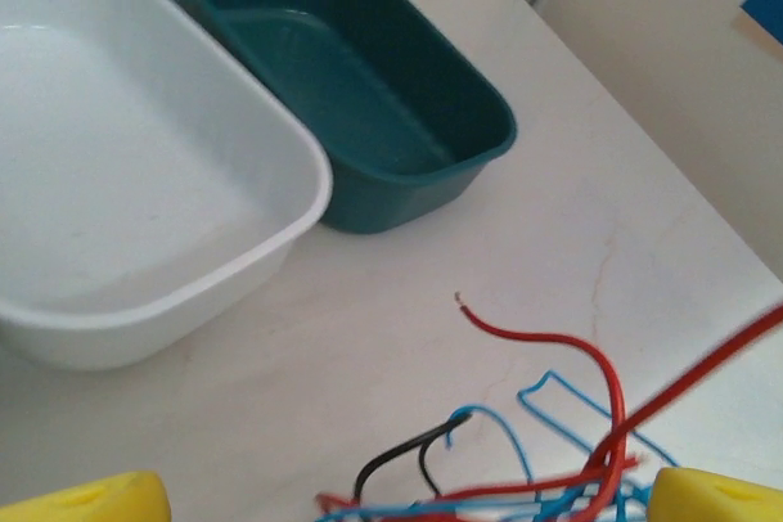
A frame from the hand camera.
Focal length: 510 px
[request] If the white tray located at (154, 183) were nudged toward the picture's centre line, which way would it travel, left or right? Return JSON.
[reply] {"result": "right"}
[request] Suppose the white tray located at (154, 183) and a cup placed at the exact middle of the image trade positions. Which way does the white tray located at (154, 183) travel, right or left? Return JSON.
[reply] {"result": "right"}
